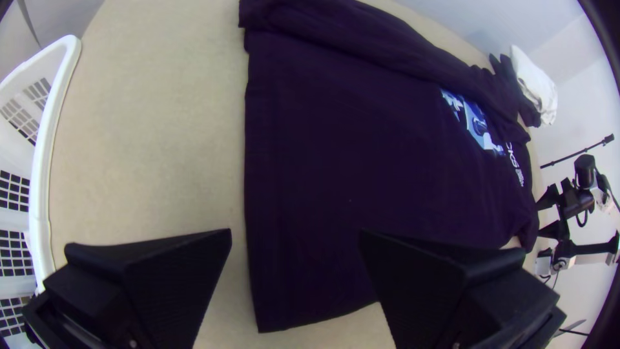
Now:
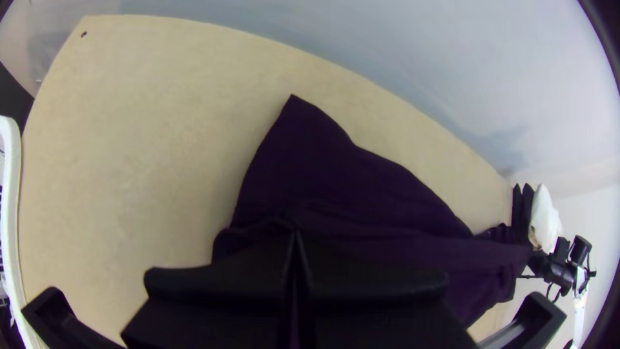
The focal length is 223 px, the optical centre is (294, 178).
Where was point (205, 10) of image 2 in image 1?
out of view
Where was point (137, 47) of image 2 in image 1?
out of view
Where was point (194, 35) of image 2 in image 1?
out of view
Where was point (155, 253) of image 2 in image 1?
[183, 42]
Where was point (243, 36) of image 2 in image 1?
out of view
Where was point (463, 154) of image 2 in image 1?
[406, 11]
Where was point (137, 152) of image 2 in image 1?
[169, 11]
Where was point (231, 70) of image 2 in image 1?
out of view
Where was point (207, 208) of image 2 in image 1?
[216, 18]
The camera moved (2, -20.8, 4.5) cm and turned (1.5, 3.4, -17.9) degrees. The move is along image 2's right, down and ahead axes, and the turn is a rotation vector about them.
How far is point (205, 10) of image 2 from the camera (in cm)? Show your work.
In image 1: out of view, so can't triangulate
Estimated depth: about 24.8 cm
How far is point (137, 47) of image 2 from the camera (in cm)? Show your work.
In image 1: out of view, so can't triangulate
Estimated depth: about 13.1 cm
